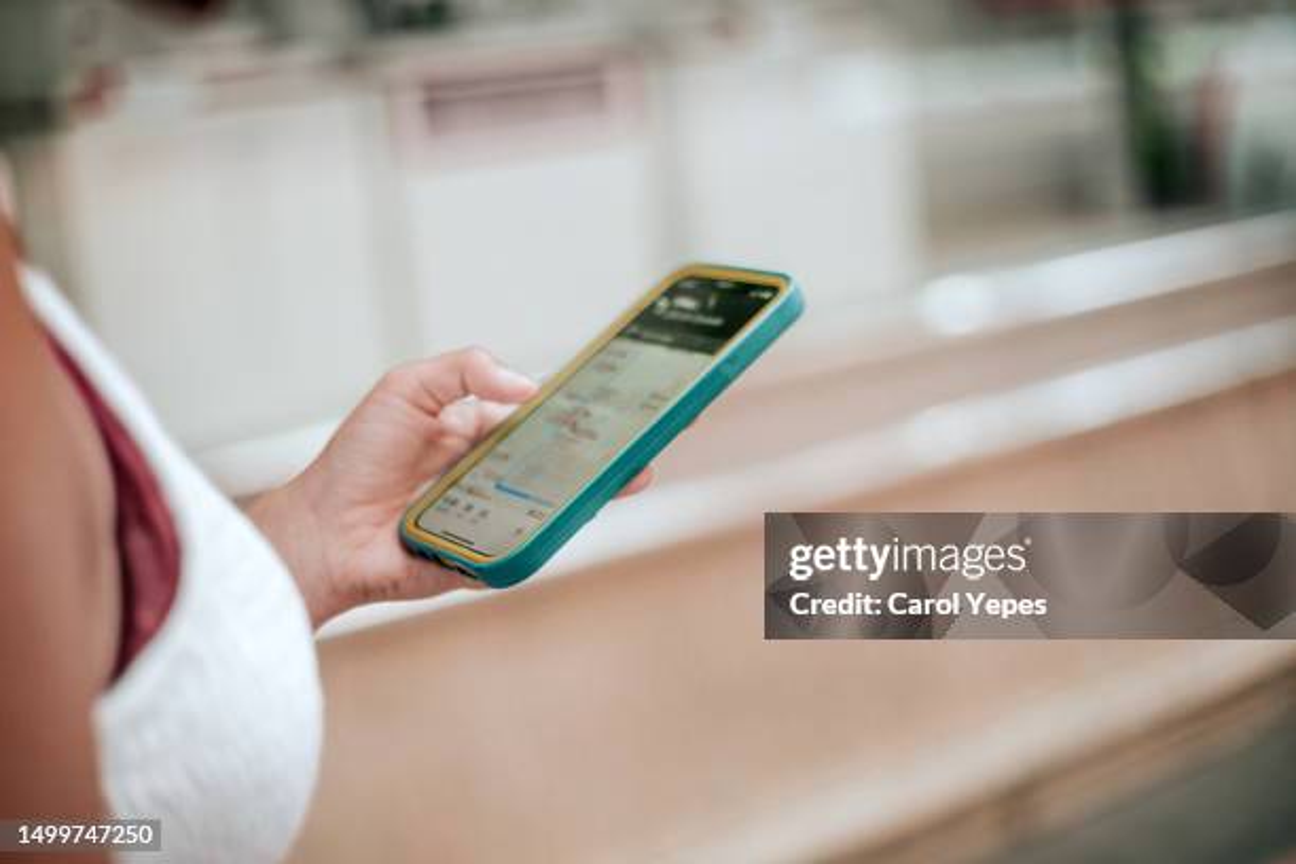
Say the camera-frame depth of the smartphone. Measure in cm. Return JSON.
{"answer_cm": 76.6}
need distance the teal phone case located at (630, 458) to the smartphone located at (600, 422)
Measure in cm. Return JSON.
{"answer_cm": 3.5}
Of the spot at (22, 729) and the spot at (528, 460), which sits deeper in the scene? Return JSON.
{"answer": "spot at (528, 460)"}
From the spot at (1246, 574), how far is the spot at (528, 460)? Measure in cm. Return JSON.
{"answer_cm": 23.8}
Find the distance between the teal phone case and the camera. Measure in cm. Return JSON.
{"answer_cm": 73.4}
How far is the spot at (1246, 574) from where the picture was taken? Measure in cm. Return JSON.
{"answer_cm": 79.5}
